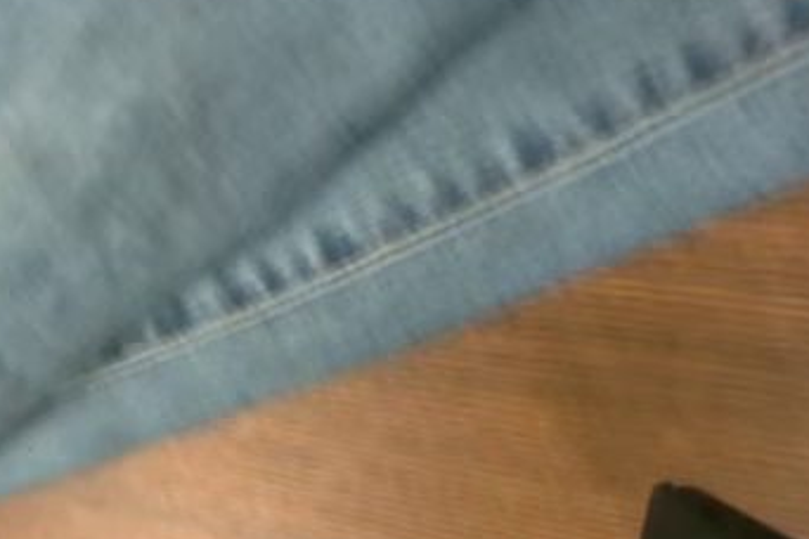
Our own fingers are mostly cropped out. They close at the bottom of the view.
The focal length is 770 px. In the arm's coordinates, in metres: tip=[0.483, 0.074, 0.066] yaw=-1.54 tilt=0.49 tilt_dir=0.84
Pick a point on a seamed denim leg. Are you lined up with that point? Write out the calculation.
Seamed denim leg: at (263, 95)
Going straight down, the gripper lands at: (434, 368)
Offset right in the picture ≈ -0.035 m
Offset up in the picture ≈ 0.058 m
Picture right, in the arm's axes = (cos(yaw), sin(yaw)) = (cos(-1.54), sin(-1.54)) = (0.031, -1.000)
Picture up, in the arm's axes = (-sin(yaw), cos(yaw)) = (1.000, 0.031)
Move = offset right * picture right + offset up * picture up = -0.035 * (0.031, -1.000) + 0.058 * (1.000, 0.031) = (0.057, 0.037) m
Goal = tip + move = (0.483, 0.074) + (0.057, 0.037) = (0.540, 0.111) m
Distance to move = sqrt(0.057^2 + 0.037^2) = 0.068 m
Lined up (within 0.02 m)? 0.068 >= 0.02, so no
